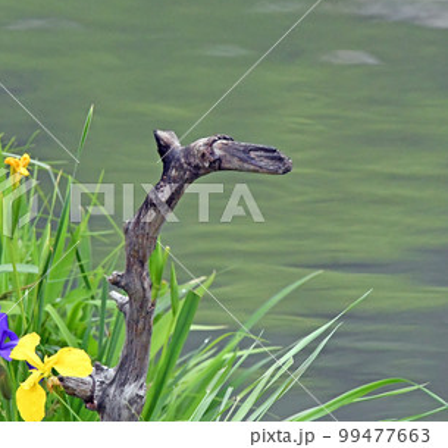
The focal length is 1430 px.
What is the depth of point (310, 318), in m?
2.29
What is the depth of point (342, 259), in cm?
246.9
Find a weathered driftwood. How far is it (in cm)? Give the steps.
Position in the image: (138, 248)
Edges: (94, 407), (215, 137)
Size in pixels = √((215 - 94)² + (407 - 137)²) = 296 px
Physical size ≈ 30.7 cm
Distance from the camera = focal length · physical size / size in pixels = 1430 · 30.7 / 296 = 148.3 cm
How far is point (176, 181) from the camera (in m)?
1.45
